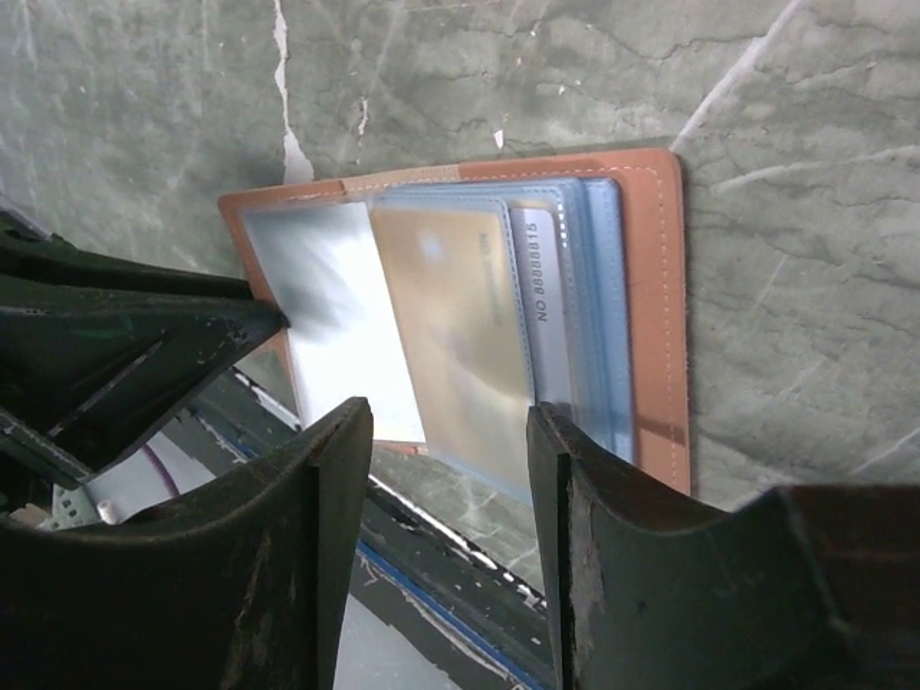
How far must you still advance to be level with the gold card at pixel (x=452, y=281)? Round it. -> 3 cm.
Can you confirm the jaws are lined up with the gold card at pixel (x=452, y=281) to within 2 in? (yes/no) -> Yes.
